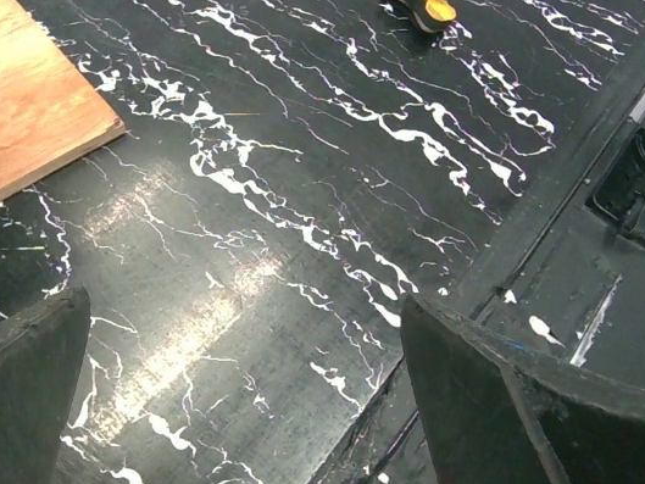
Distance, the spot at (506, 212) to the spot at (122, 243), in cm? 30.8
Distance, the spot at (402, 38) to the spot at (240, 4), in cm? 16.1
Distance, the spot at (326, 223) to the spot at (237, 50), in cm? 18.7
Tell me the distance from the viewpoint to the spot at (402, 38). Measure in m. 0.527
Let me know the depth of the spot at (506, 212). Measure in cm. 45.7
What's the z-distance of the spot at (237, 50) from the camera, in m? 0.467
